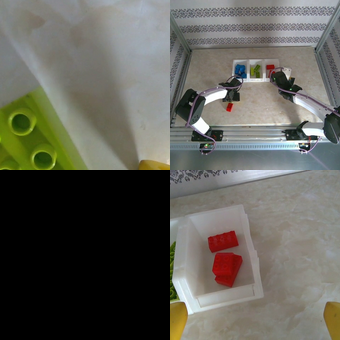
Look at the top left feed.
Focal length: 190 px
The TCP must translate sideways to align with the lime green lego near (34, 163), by 1.5 centimeters left.
